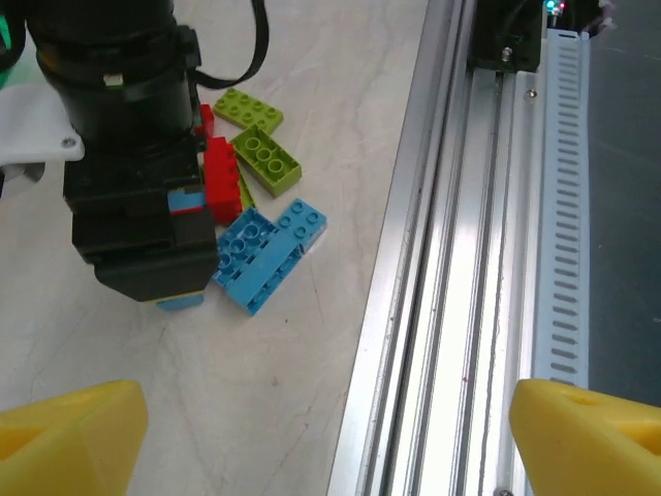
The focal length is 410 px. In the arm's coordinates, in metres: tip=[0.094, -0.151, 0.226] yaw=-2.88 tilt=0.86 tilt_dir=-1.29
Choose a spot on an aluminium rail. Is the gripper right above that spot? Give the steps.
Aluminium rail: at (465, 259)
Going straight down, the gripper lands at: (335, 417)
Error right in the picture: about 0.111 m
Error up in the picture: about 0.120 m
Picture right, in the arm's axes = (cos(yaw), sin(yaw)) = (cos(-2.88), sin(-2.88)) = (-0.966, -0.259)
Picture up, in the arm's axes = (-sin(yaw), cos(yaw)) = (0.259, -0.966)
Move = error right * picture right + error up * picture up = 0.111 * (-0.966, -0.259) + 0.120 * (0.259, -0.966) = (-0.076, -0.145) m
New position = tip + move = (0.094, -0.151) + (-0.076, -0.145) = (0.018, -0.296) m
Distance to move = sqrt((-0.076)^2 + (-0.145)^2) = 0.164 m
Lined up (within 0.02 m)? 0.164 >= 0.02, so no
